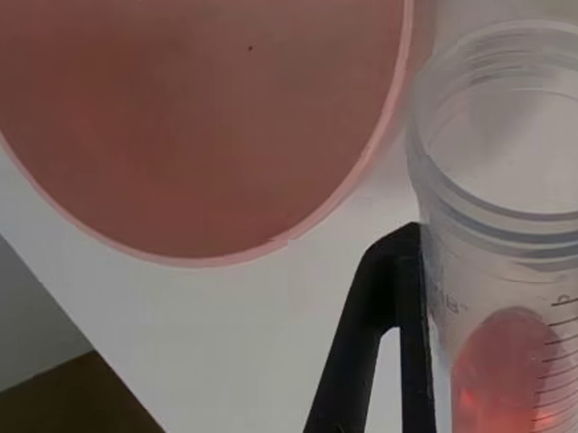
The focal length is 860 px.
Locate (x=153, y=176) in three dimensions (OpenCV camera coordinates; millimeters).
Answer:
(-43, -12, 296)

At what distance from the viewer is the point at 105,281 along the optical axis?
38.5 centimetres

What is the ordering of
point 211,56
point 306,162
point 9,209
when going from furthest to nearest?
point 9,209, point 211,56, point 306,162

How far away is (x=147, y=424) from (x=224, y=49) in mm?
1256

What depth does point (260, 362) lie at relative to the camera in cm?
35.3

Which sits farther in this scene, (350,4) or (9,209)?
(9,209)

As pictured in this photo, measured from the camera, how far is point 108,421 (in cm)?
153.6

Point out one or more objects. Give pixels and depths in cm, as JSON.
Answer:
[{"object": "red test tube", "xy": [524, 344], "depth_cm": 11.5}]

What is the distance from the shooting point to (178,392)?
1.237 ft

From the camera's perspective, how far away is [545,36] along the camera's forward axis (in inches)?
4.31

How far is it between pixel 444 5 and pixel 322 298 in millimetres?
118

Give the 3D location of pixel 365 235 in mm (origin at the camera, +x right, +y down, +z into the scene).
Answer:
(29, 7, 317)

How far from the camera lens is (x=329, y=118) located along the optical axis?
11.60 inches

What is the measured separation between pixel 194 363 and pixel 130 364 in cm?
3.4

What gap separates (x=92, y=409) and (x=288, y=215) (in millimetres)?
1374

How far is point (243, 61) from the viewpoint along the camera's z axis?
312 mm

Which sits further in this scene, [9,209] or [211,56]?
[9,209]

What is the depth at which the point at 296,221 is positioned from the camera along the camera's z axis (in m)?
0.241
